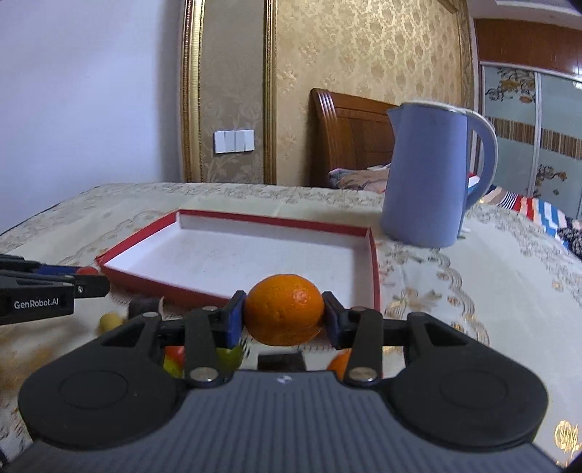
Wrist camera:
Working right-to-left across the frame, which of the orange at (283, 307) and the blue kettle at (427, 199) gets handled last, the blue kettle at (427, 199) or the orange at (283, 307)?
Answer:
the orange
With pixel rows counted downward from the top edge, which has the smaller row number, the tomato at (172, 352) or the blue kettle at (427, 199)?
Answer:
the blue kettle
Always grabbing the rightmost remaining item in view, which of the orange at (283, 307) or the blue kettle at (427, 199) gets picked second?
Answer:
the orange
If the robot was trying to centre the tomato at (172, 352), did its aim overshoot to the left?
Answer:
no
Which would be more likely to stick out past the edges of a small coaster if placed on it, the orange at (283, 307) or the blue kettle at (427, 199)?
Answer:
the blue kettle
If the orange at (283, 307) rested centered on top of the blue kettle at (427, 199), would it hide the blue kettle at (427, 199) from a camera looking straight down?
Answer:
no
